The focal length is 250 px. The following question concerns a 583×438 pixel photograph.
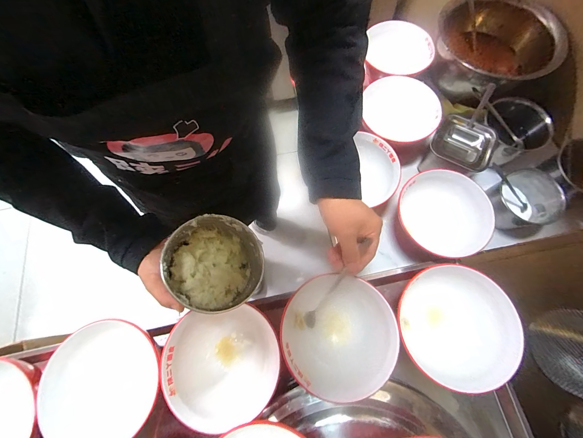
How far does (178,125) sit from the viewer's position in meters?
0.281

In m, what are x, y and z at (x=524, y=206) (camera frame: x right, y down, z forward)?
(0.499, -0.027, 0.538)

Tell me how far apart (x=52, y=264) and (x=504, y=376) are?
6.430ft

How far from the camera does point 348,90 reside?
343 millimetres

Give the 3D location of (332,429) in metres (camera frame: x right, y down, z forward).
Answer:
(0.063, 0.319, 0.388)

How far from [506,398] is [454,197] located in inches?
13.62

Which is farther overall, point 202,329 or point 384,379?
point 202,329

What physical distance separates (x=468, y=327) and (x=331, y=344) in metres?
0.218

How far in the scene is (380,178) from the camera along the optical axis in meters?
0.537

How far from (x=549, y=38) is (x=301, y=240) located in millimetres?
1006

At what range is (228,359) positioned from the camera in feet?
1.455

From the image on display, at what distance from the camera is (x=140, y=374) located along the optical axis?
1.571ft

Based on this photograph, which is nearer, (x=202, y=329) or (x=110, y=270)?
(x=202, y=329)

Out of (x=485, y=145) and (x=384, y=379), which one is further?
(x=485, y=145)

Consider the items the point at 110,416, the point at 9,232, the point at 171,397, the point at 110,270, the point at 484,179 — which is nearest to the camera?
the point at 171,397

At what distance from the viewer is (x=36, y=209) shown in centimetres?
32.4

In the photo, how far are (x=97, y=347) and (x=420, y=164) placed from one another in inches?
29.42

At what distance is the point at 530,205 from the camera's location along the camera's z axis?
0.543 meters

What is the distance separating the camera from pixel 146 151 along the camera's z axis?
0.316 metres

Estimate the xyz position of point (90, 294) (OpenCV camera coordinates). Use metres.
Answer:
(-1.212, 0.457, 1.563)

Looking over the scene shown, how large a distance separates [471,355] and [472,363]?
1.1cm

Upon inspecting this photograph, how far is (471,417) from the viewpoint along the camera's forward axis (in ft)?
1.356

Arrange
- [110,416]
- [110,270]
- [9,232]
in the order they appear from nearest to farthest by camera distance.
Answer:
[110,416] → [9,232] → [110,270]
